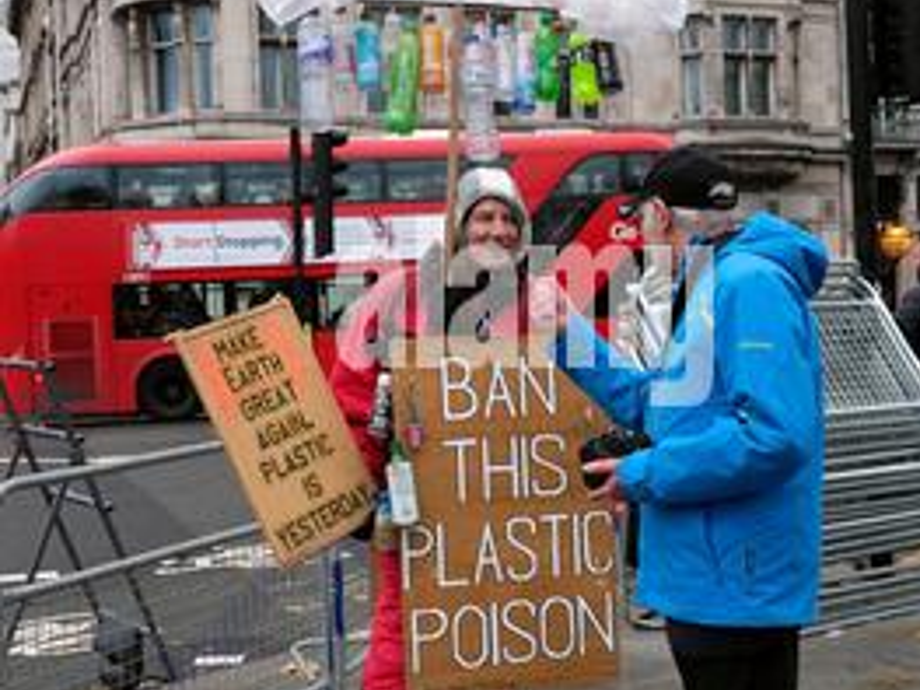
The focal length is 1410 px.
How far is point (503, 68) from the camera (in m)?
4.594
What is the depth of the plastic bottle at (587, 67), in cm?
462.1
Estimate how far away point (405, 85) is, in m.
4.535
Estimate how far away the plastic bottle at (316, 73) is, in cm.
455.5
